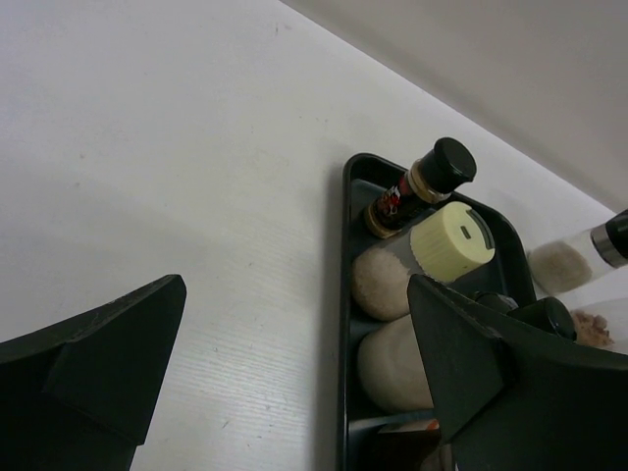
Input: Depth to the point at (x=22, y=161), please. Tell me briefly.
Output: From the viewpoint of this photo, the point at (x=22, y=161) is 24.5 centimeters away.
Input: Depth to the point at (x=384, y=198), please. Tell me briefly.
Output: From the viewpoint of this photo, the point at (x=384, y=198) is 34.6 centimeters away.
Input: Depth to the point at (x=320, y=139), please. Tell me briefly.
Output: From the viewpoint of this photo, the point at (x=320, y=139) is 39.1 centimeters away.
Input: Depth to the point at (x=479, y=236), please. Tell me briefly.
Output: From the viewpoint of this photo, the point at (x=479, y=236) is 25.6 centimeters away.
Input: Depth to the point at (x=594, y=300), please. Tell me briefly.
Output: From the viewpoint of this photo, the point at (x=594, y=300) is 50.6 centimeters away.
Input: Depth to the point at (x=295, y=404), please. Tell me briefly.
Output: From the viewpoint of this photo, the point at (x=295, y=404) is 25.7 centimeters away.
